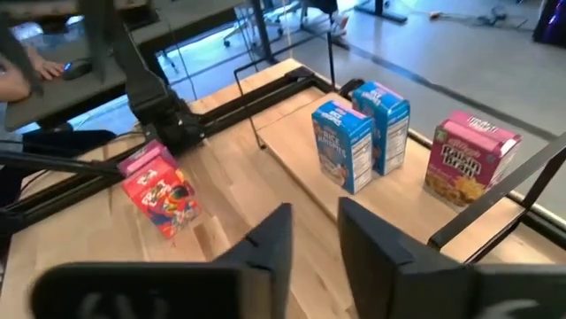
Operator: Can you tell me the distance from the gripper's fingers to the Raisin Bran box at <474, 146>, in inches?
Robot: 10.8 inches
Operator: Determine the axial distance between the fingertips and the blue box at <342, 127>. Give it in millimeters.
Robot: 256 millimeters
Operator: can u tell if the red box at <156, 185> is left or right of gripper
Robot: left
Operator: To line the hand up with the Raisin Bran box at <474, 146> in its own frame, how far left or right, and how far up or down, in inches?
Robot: right by 7.5 inches, down by 1.5 inches
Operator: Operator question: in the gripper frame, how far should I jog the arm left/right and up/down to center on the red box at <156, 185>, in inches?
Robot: left by 8.4 inches, down by 5.3 inches
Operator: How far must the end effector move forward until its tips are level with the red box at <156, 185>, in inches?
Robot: 11.9 inches
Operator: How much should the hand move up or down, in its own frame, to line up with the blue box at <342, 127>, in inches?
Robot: down by 1.3 inches
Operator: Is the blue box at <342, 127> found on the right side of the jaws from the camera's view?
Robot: yes
